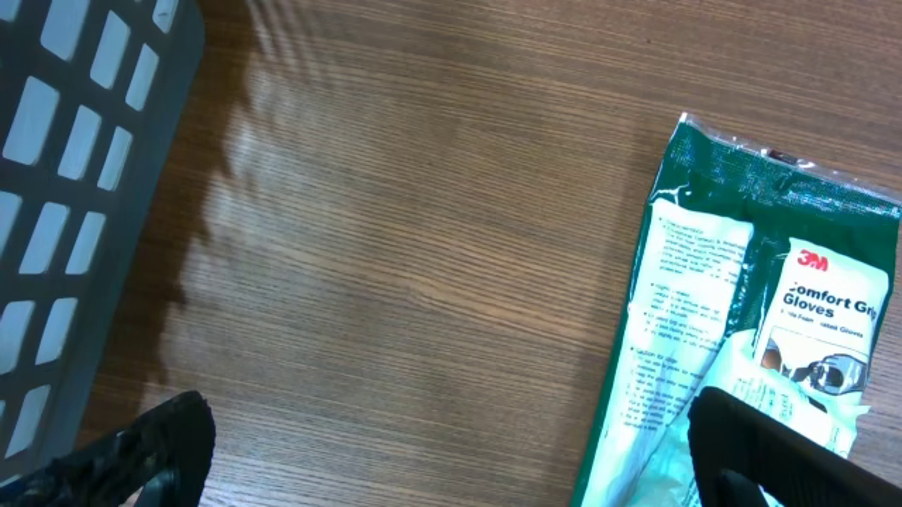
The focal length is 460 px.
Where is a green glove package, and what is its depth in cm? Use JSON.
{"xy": [758, 293], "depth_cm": 23.0}
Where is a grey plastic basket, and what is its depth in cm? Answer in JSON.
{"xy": [99, 55], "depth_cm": 16.5}
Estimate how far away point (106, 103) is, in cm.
17.5
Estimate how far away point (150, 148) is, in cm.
21.8
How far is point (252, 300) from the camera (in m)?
0.24
